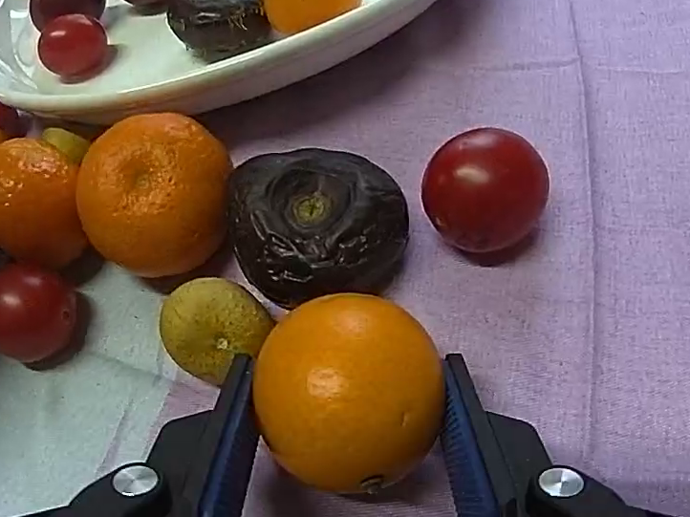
**Question:** If x increases rightward in the image, is the image x of the red tomato at (487, 181) minus the image x of the smooth orange at (349, 371) positive or negative?
**Answer:** positive

**Question:** Should I advise someone starting from the dark fruit at (317, 220) to search to the right in the image for the red tomato at (487, 181)?
**Answer:** yes

